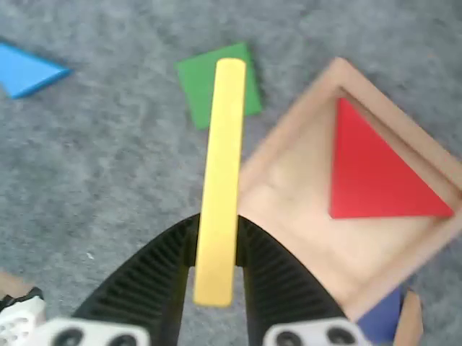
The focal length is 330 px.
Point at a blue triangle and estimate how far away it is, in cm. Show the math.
Pixel: (29, 72)
Edges: (18, 97), (35, 56)
Size in the image = √((35 - 18)² + (97 - 56)²) = 44 px
True size ≈ 2.5 cm
Depth = focal length · true size / size in the image = 330 · 2.5 / 44 = 18.8 cm
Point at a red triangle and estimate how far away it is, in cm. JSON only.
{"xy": [382, 181], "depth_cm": 19.0}
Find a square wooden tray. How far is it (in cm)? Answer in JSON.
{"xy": [289, 181], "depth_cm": 19.6}
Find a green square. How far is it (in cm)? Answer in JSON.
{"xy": [198, 86], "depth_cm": 17.4}
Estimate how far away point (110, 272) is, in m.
0.224
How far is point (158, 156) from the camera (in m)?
0.197
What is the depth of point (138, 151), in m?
0.196
